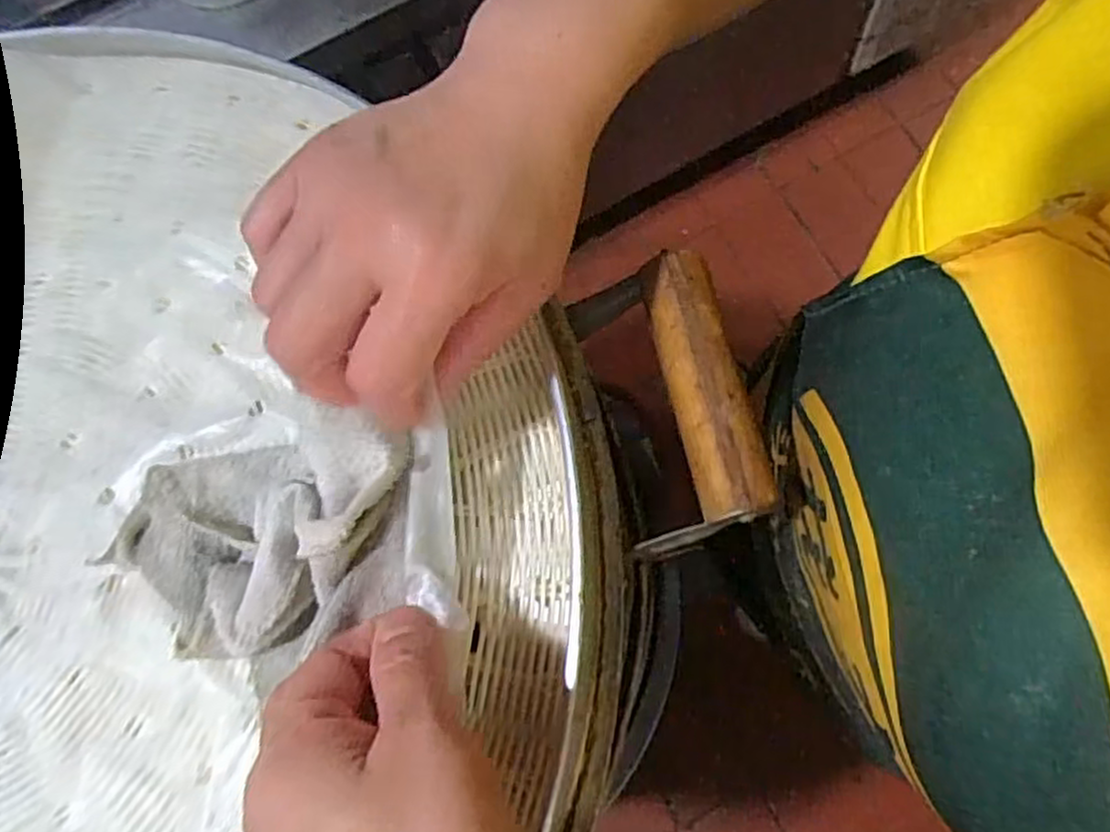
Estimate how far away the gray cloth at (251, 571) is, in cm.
26.6
